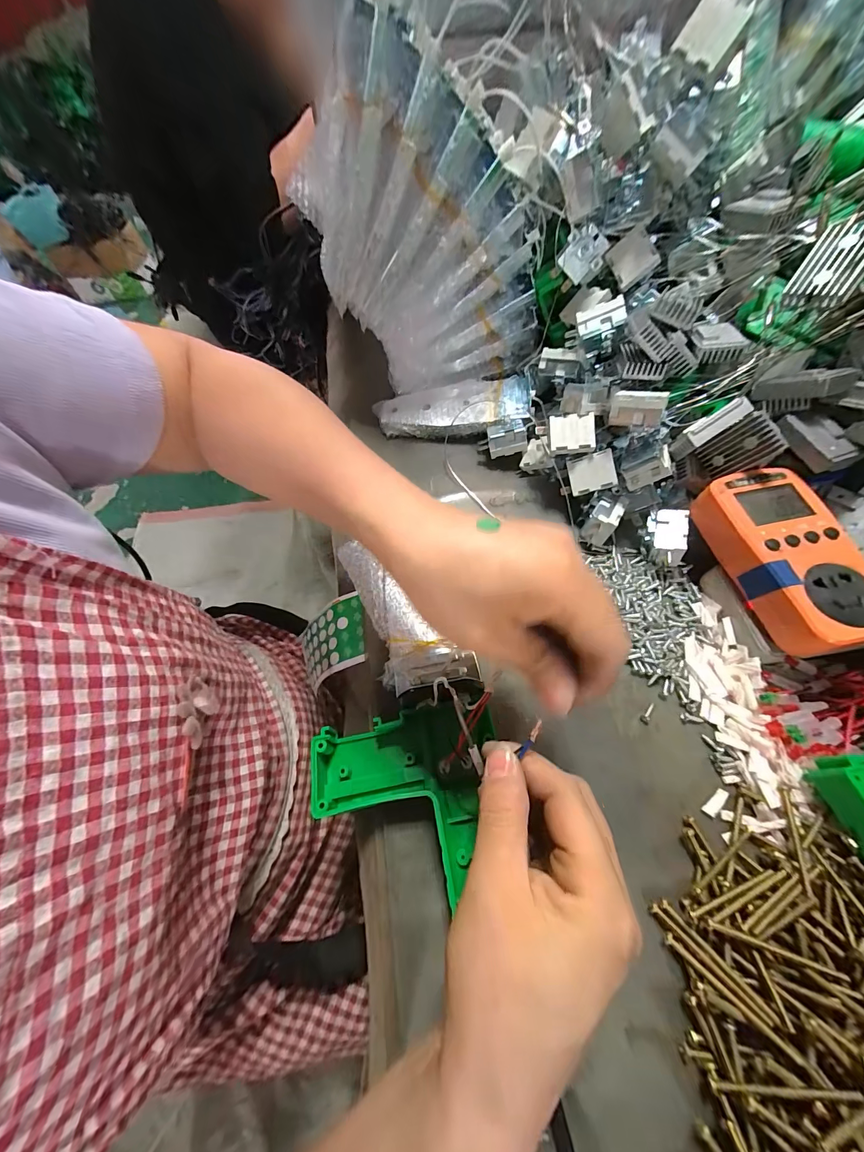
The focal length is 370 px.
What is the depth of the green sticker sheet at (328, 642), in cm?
31.6
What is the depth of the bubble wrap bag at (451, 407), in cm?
38.1
